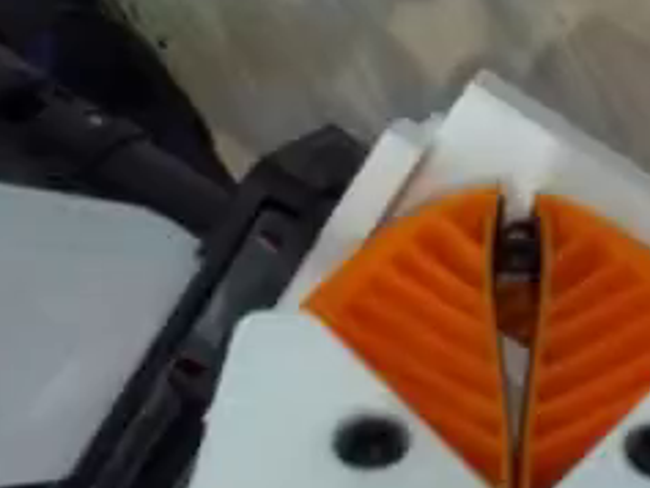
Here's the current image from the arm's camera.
Would you say pixel x=9, y=122 or pixel x=585, y=300 is farther from the camera?

pixel x=9, y=122

Does pixel x=53, y=130 lie beyond 10 centimeters of the camera? Reply YES or NO.

YES.

Straight-line distance, pixel x=9, y=122 to pixel x=585, y=300, in centimetres? Round it.

13

